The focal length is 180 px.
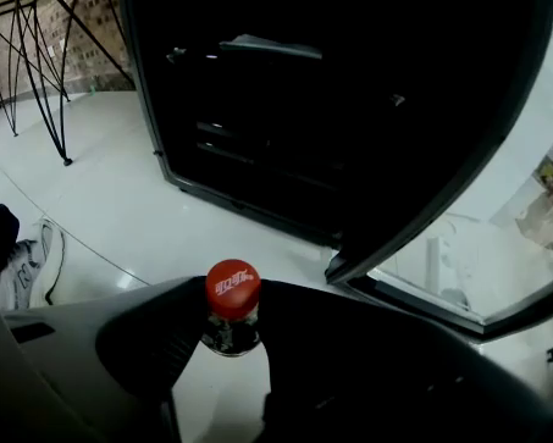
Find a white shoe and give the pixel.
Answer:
[34,255]

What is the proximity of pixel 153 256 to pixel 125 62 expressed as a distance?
3.883 ft

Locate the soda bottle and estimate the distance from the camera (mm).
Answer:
[232,304], 96 mm

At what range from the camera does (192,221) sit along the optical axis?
33.8 cm

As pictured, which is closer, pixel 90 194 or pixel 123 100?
pixel 90 194

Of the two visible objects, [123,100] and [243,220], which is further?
[123,100]

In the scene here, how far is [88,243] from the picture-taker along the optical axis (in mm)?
262

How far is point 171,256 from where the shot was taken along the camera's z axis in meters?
0.292

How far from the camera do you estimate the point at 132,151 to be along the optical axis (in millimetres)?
423

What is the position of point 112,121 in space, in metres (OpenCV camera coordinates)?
(-0.687, -0.409, 0.516)

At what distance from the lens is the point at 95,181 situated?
343mm

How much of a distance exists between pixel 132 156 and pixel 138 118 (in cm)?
29.2

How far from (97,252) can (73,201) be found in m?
0.198

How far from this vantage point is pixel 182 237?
0.316m

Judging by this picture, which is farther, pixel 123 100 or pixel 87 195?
pixel 123 100

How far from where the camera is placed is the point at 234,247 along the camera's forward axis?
325mm

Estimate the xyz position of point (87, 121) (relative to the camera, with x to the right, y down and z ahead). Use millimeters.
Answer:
(-886, -448, 506)

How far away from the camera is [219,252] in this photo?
314 millimetres

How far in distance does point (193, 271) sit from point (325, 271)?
0.220 m
